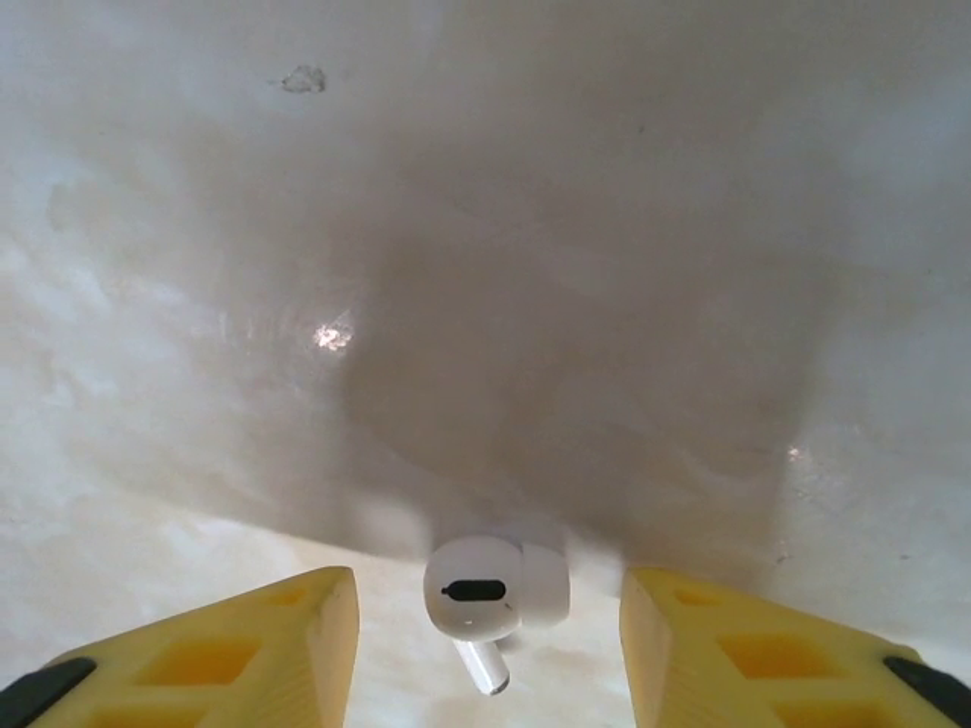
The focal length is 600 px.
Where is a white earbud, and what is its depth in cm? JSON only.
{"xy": [487, 584], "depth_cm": 8.8}
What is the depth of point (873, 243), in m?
0.07
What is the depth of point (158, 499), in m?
0.11
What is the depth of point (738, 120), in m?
0.07
